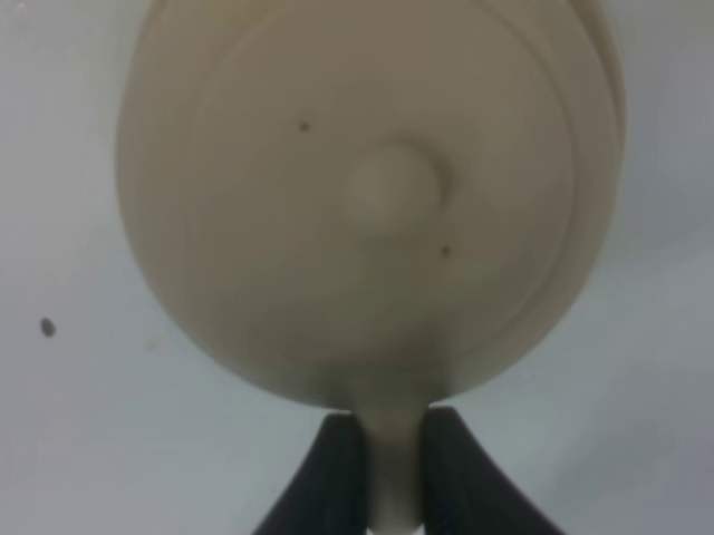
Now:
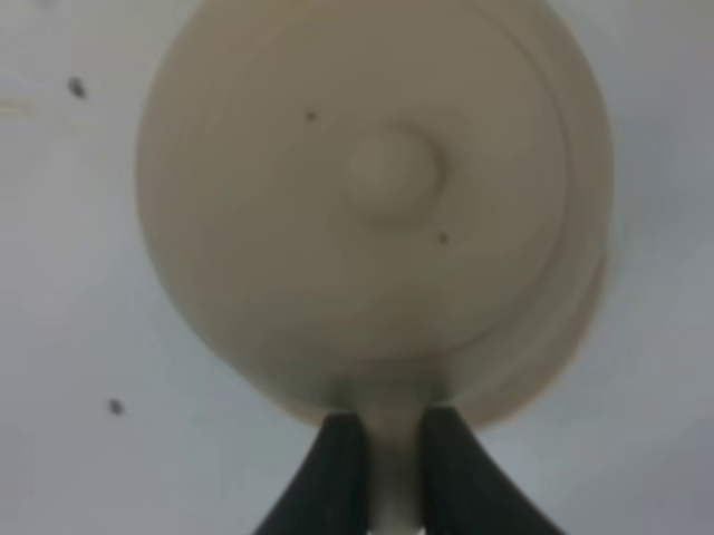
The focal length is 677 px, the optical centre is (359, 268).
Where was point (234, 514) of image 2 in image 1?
[198, 450]
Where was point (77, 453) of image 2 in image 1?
[13, 382]
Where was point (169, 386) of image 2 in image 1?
[115, 306]
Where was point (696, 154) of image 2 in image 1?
out of view
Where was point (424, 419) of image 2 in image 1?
on the gripper
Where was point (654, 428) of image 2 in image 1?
[675, 354]
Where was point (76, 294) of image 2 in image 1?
out of view
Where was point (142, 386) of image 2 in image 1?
[83, 306]
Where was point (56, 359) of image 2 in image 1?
out of view
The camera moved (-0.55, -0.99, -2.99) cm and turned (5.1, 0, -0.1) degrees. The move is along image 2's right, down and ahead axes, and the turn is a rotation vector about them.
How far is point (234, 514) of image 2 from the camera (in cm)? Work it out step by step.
Match in image 1: (198, 450)
Lens distortion: small
Without the rotation = (198, 450) rotated by (-5.1, 0, 0.1) degrees = (193, 516)
Parallax in x = 193 − 234 = -41 px
Pixels from centre = 193 − 359 = -166 px
Depth = (focal length × move right − pixels from centre × move ahead) / parallax = (677 × (-0.55) − (-166) × (-2.99)) / (-41) = (-372.35 − 496.34) / (-41) = -868.69 / (-41) = 21.2 cm
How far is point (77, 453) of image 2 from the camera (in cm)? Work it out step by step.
Match in image 1: (13, 382)
Lens distortion: small
Without the rotation = (13, 382) rotated by (-5.1, 0, 0.1) degrees = (6, 444)
Parallax in x = 6 − 77 = -71 px
Pixels from centre = 6 − 359 = -353 px
Depth = (focal length × move right − pixels from centre × move ahead) / parallax = (677 × (-0.55) − (-353) × (-2.99)) / (-71) = (-372.35 − 1055.47) / (-71) = -1427.82 / (-71) = 20.1 cm
